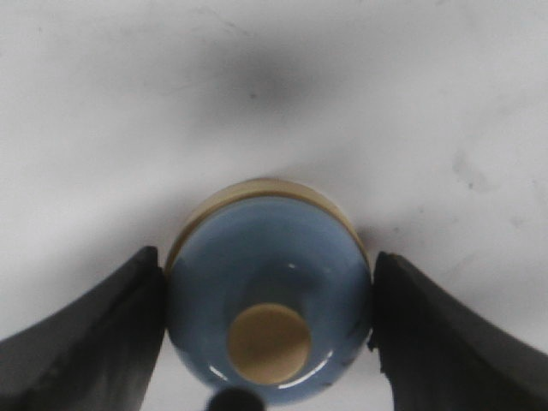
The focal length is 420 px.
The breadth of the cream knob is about 1.8 cm.
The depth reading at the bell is 9.8 cm.
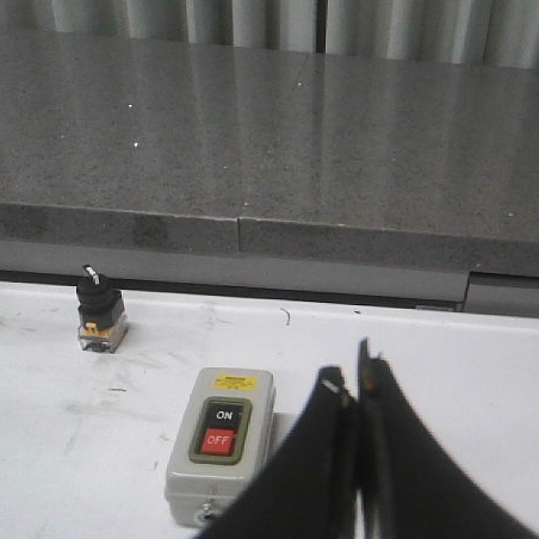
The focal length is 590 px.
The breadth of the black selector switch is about 3.8 cm.
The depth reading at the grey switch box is 37.3 cm.
